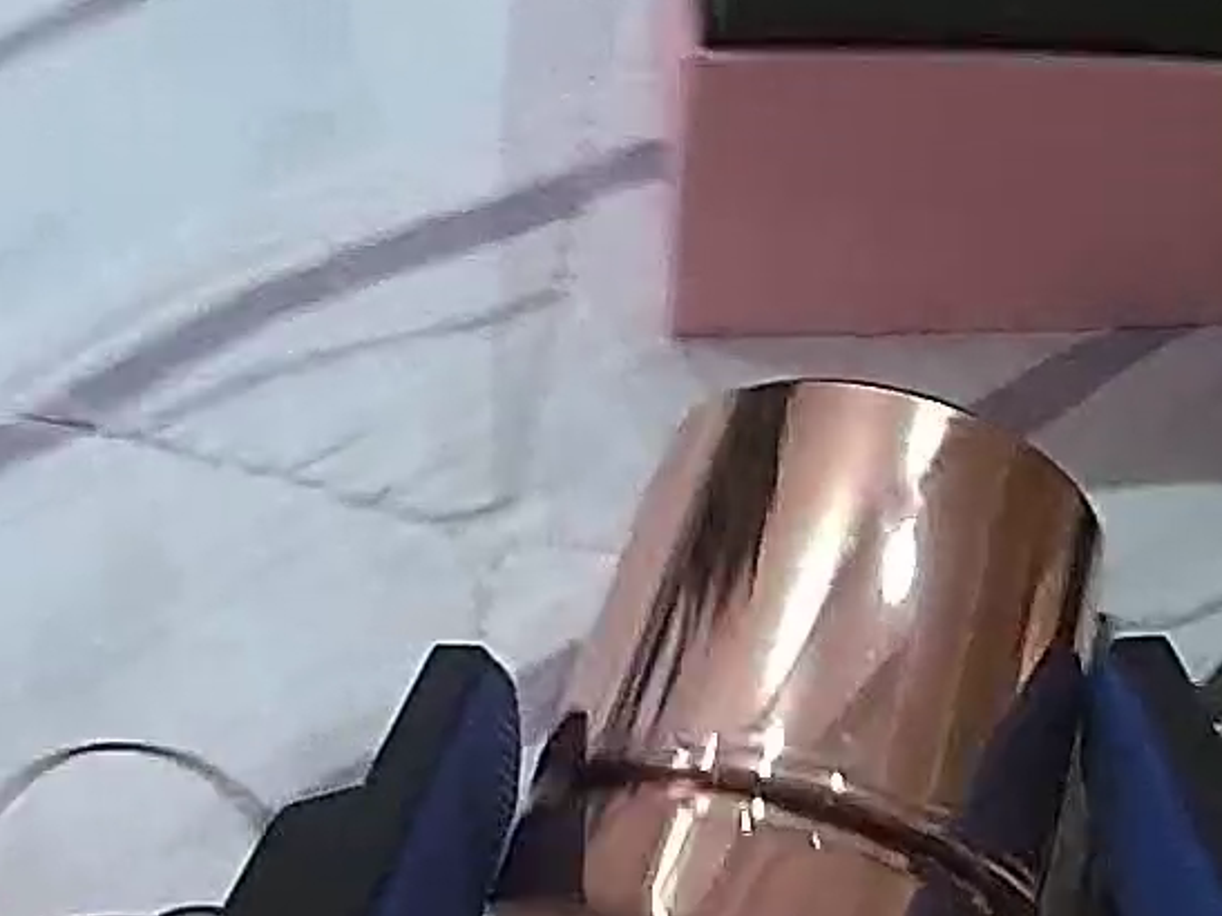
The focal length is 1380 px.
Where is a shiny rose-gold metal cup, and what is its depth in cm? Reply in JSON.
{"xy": [800, 783], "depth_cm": 9.7}
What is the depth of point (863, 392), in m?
0.12
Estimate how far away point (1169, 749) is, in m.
0.10
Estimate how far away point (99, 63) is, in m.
0.18
